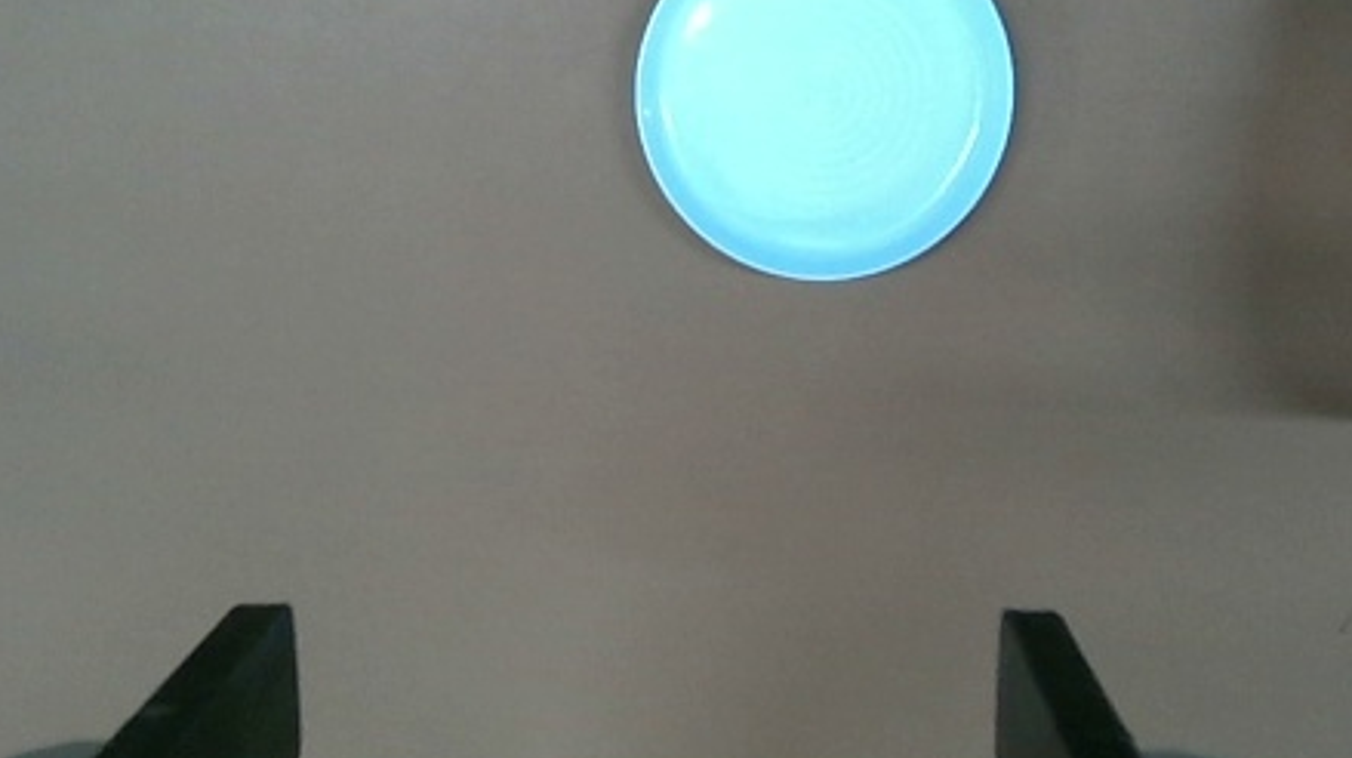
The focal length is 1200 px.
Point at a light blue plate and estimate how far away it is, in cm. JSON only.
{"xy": [823, 66], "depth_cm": 59.8}
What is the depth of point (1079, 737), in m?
0.12
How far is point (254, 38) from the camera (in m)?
0.62
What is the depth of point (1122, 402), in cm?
62.2
